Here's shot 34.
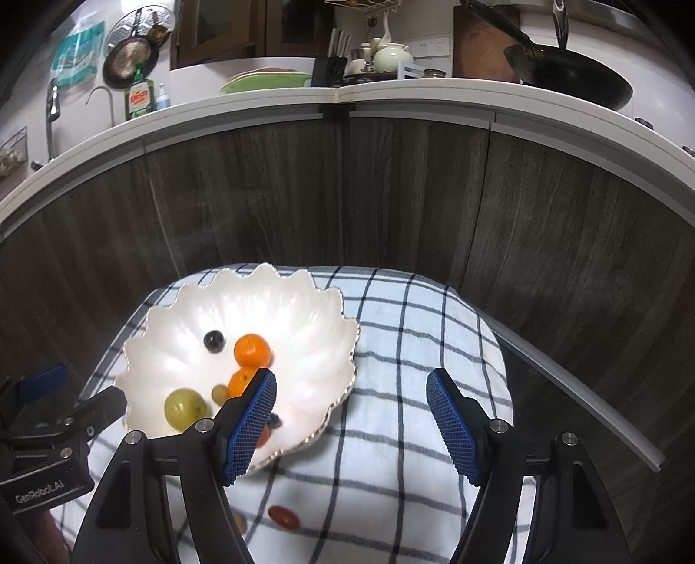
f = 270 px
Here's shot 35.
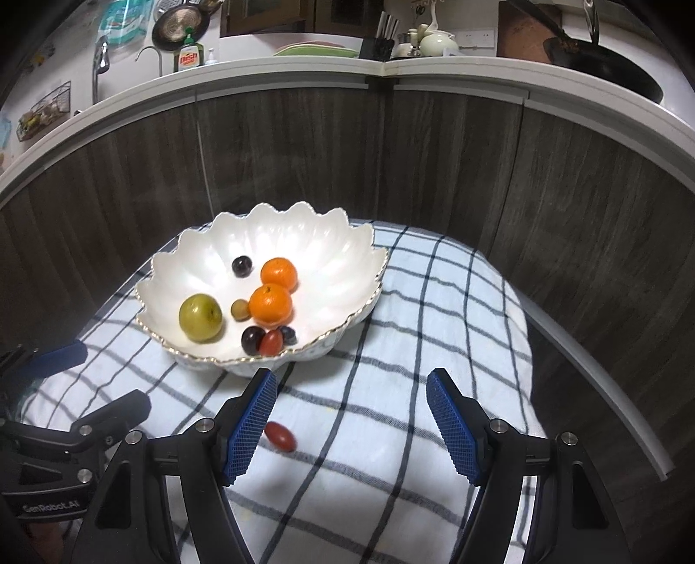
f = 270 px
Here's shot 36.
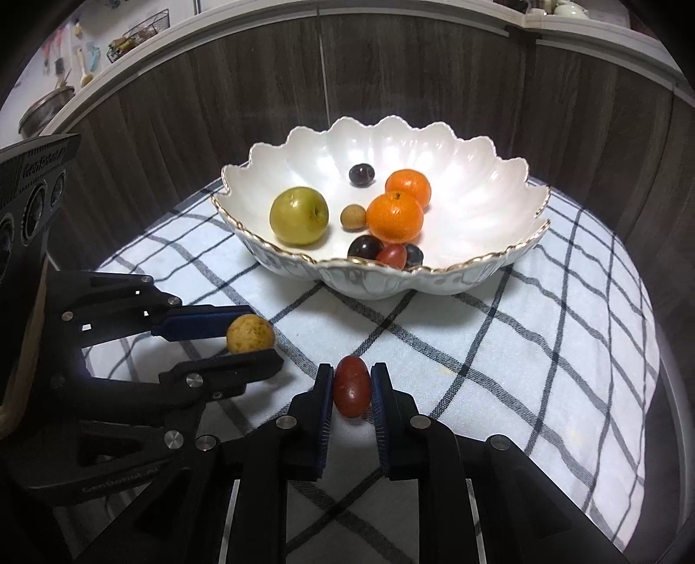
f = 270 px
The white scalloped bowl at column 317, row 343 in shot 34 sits 32 cm from the camera.
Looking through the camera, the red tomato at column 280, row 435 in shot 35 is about 18 cm away.
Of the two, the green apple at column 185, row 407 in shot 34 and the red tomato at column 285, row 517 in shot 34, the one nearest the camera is the red tomato.
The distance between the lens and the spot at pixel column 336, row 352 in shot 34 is 28 cm.
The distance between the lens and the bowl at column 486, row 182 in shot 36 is 23 cm.
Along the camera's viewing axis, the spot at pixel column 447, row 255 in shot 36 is 20 cm out.
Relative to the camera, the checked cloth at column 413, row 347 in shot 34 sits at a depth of 33 cm.
